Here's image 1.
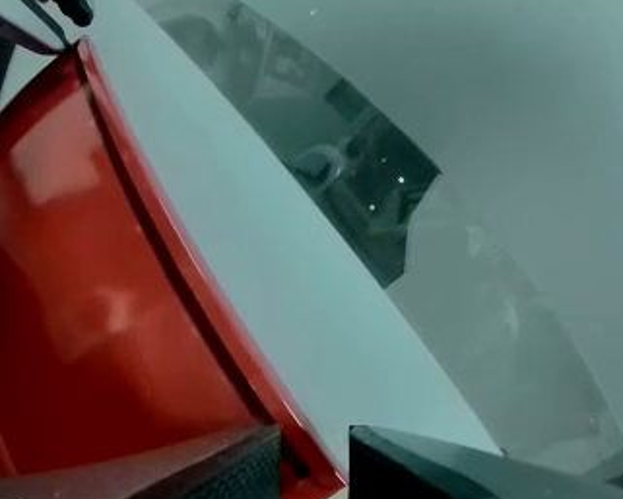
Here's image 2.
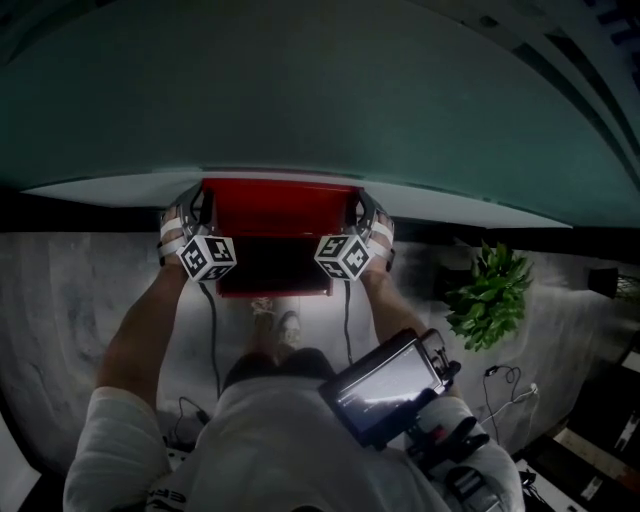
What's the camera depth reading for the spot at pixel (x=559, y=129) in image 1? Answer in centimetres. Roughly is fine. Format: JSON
{"answer_cm": 8}
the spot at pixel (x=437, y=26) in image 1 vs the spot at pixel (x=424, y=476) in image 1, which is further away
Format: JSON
{"answer": "spot at pixel (x=437, y=26) in image 1"}
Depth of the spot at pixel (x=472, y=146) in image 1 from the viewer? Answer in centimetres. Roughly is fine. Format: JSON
{"answer_cm": 10}
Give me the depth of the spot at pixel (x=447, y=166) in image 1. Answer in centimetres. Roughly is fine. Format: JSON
{"answer_cm": 11}
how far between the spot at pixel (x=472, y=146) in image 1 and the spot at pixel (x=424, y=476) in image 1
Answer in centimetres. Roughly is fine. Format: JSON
{"answer_cm": 11}
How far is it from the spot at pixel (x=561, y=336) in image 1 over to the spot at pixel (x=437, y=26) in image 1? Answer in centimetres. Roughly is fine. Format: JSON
{"answer_cm": 13}
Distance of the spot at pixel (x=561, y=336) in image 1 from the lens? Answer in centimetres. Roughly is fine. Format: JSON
{"answer_cm": 9}
